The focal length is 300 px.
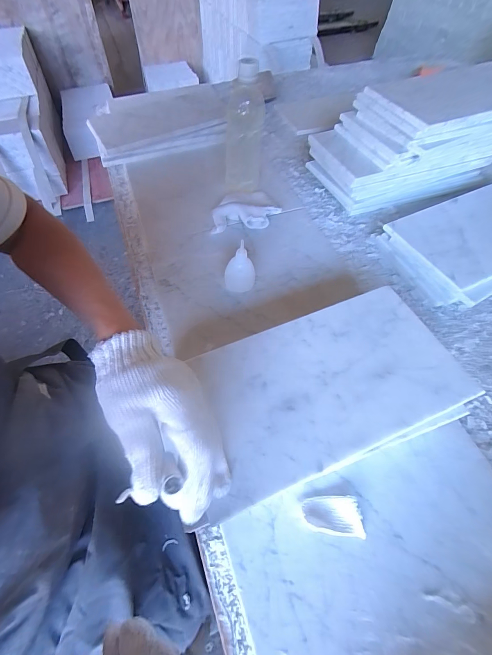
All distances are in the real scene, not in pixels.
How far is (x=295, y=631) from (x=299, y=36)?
2.062 meters

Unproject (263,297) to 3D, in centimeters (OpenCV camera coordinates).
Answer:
(2.3, -4.8, 47.5)

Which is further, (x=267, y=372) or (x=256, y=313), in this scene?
(x=256, y=313)

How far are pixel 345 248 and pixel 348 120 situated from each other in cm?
24.4

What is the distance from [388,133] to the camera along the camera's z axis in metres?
0.519

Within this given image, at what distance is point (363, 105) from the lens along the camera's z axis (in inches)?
21.36

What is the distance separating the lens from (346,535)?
325mm

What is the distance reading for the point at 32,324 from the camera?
4.351 ft

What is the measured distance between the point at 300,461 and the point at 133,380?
0.172m

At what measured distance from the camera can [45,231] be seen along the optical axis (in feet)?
0.986

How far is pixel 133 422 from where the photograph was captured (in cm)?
21.5

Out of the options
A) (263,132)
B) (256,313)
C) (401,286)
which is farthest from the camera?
(263,132)

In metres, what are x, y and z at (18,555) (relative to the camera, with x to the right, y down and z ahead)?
(-0.205, 0.203, 0.262)

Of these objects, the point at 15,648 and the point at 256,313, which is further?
the point at 256,313

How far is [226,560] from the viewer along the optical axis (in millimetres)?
316

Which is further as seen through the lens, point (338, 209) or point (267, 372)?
point (338, 209)

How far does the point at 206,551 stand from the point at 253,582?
0.052m

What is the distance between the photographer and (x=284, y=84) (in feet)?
3.012

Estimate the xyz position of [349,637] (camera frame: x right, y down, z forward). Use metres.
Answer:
(0.087, 0.271, 0.292)

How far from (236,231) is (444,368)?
14.53 inches

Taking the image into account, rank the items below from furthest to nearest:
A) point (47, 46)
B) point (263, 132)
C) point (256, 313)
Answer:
point (47, 46), point (263, 132), point (256, 313)

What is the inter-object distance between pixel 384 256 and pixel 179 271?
351mm

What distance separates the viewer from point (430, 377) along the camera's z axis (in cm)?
34.8
